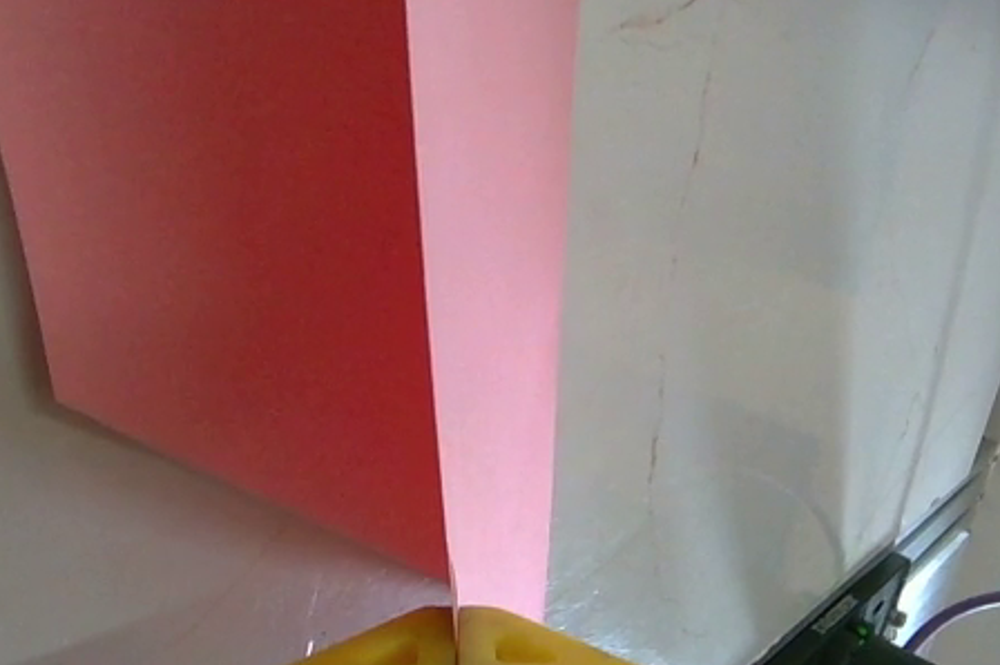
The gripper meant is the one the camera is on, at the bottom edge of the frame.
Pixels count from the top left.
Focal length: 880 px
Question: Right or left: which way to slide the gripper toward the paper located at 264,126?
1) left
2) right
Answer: 1

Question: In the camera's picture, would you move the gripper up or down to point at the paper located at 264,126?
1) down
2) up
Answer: 2

